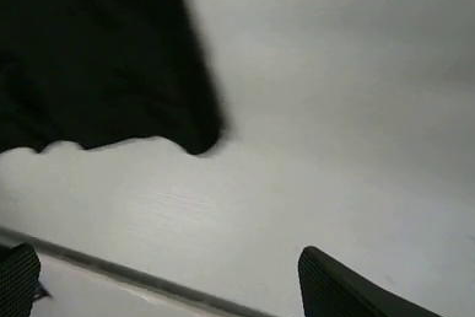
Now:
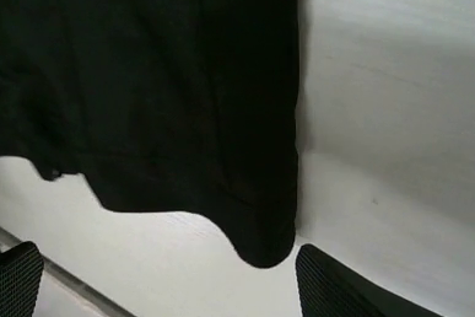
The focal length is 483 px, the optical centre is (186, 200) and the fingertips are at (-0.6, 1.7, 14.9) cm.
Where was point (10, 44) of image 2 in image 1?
out of view
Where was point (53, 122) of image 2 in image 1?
[34, 97]
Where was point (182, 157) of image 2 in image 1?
[132, 90]
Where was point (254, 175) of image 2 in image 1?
[181, 83]
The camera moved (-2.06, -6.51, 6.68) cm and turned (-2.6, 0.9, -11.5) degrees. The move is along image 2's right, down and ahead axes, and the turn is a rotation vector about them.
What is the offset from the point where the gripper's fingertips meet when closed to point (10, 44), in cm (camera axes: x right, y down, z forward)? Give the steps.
Same point in image 1: out of view, so can't triangulate
Depth by eye ~ 23.3 cm
Right of the camera = (x - centre x) * depth / focal length = (10 - 186) * 23.3 / 483 = -8.5 cm
Down from the camera = (y - centre y) * depth / focal length = (44 - 200) * 23.3 / 483 = -7.5 cm
From the fingertips = (right, down, depth) - fingertips = (-8.5, -7.5, 23.3) - (-0.6, 1.7, 14.9) = (-7.9, -9.2, 8.4) cm
Would closing now pinch that exact spot? no
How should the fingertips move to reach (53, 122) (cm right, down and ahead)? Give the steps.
Same point in image 1: (34, 97)
Lens distortion: small
With the camera's turn undone = (34, 97) rotated by (2.6, -0.9, 11.5) degrees = (50, 44)
Parallax in y = 44 - 122 = -78 px
Pixels from centre = 44 - 200 = -156 px
Depth = (focal length * move down - pixels from centre * move ahead) / parallax = (483 * (-6.51) - (-156) * 6.68) / (-78) = (-3144.33 - (-1042.08)) / (-78) = -2102.25 / (-78) = 27.0 cm
Right of the camera = (x - centre x) * depth / focal length = (53 - 186) * 27.0 / 483 = -7.4 cm
Down from the camera = (y - centre y) * depth / focal length = (122 - 200) * 27.0 / 483 = -4.4 cm
From the fingertips = (right, down, depth) - fingertips = (-7.4, -4.4, 27.0) - (-0.6, 1.7, 14.9) = (-6.8, -6.1, 12.1) cm
Would closing now pinch that exact spot? no
